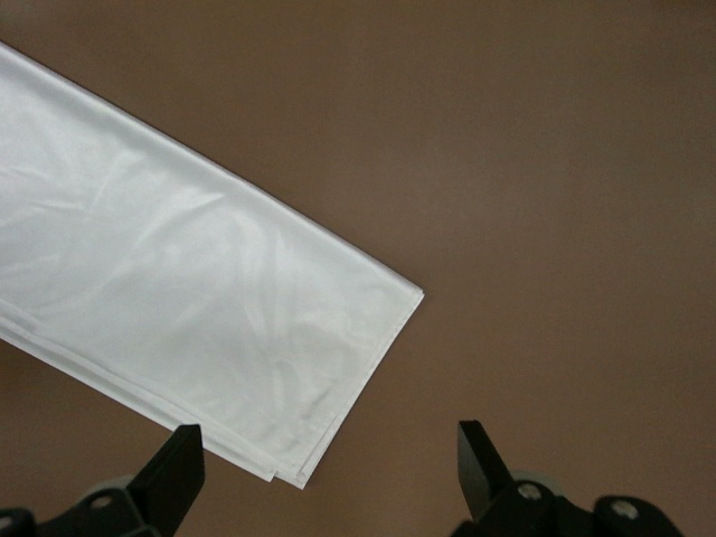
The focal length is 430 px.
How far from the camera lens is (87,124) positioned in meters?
0.572

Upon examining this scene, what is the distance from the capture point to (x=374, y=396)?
616mm

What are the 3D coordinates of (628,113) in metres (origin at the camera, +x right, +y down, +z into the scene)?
(0.365, -0.214, 0.585)

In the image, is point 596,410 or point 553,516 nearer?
point 553,516

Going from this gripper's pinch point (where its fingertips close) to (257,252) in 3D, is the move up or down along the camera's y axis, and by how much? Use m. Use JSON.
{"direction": "up", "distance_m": 0.084}

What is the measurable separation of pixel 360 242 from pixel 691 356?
1.651 feet

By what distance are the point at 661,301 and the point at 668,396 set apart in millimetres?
140

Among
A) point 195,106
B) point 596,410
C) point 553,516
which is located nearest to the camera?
point 553,516

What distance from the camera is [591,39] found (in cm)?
57.7

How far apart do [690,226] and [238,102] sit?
0.647 meters

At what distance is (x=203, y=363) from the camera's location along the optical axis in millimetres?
605

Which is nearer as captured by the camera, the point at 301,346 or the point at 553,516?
the point at 553,516

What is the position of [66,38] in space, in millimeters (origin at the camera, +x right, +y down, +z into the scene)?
(-389, -307, 568)

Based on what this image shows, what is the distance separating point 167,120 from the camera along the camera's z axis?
0.578 metres

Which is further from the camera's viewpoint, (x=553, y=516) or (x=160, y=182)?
(x=160, y=182)

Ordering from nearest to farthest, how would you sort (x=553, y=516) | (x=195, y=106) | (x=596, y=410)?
(x=553, y=516) → (x=195, y=106) → (x=596, y=410)

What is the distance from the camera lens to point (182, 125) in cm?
57.9

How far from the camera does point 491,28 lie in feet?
1.884

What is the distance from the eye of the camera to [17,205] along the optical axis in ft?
1.906

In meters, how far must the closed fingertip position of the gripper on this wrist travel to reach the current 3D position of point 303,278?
0.440

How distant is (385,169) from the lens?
1.930 ft

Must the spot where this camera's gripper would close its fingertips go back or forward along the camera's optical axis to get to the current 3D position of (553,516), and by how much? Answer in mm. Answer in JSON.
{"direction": "back", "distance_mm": 67}

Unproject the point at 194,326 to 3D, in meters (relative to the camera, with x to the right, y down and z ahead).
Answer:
(-0.231, 0.078, 0.600)

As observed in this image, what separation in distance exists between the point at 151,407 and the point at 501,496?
0.615m

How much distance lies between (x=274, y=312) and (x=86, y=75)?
0.404 m

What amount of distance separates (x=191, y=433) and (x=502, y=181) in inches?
21.38

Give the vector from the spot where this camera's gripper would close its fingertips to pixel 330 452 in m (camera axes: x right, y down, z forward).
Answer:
(-0.033, 0.203, 0.459)
